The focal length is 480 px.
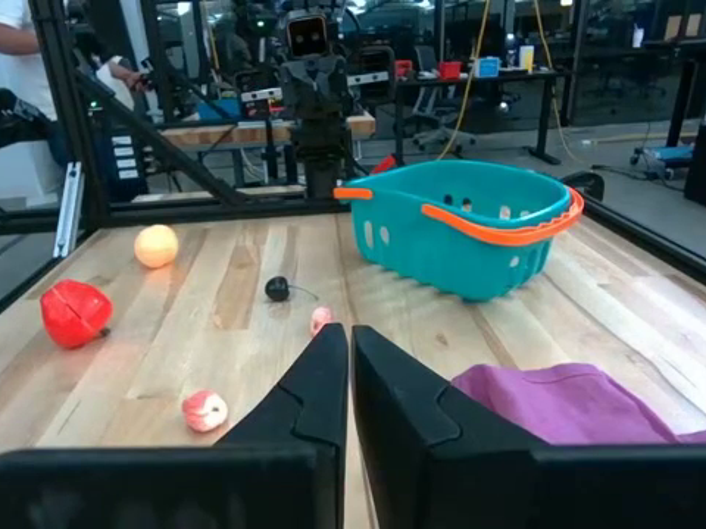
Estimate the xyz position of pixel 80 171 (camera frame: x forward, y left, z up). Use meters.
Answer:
(0.681, 0.407, 0.140)

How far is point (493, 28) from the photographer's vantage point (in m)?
4.467

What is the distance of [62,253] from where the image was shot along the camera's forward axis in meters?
0.627

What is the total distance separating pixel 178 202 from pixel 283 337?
1.462 feet

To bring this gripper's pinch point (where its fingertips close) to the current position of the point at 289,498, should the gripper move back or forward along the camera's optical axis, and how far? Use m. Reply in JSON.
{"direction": "back", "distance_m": 0.074}

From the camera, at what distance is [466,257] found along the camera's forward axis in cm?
44.6

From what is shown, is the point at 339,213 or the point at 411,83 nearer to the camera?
the point at 339,213

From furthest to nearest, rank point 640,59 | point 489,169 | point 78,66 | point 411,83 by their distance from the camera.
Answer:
point 640,59, point 411,83, point 78,66, point 489,169

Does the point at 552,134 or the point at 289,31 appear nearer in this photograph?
the point at 289,31

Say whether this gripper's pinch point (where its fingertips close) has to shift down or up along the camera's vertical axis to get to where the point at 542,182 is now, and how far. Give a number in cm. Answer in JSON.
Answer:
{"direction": "up", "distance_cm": 10.3}

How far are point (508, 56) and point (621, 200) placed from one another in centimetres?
159.4

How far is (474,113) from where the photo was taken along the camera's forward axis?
5.047 meters

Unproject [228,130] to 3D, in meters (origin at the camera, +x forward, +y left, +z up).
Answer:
(1.682, 0.447, 0.482)

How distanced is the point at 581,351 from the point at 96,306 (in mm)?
422

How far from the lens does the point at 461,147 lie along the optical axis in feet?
16.465

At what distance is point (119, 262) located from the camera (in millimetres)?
601

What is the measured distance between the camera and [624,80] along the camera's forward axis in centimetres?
494.6

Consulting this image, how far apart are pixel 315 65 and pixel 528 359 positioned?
388 mm

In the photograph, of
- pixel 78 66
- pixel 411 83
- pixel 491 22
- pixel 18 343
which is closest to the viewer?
pixel 18 343

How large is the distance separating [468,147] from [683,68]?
1817 mm

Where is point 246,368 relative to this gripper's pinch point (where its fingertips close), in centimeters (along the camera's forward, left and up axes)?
(27.9, 9.0, -6.7)

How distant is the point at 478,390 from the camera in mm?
314

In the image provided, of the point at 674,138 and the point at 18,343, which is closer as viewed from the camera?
the point at 18,343

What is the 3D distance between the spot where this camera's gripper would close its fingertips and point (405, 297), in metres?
0.387

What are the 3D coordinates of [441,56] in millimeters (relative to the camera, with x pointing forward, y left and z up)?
(4507, -822, 1940)

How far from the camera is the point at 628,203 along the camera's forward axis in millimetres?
3510

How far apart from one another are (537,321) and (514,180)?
0.565 ft
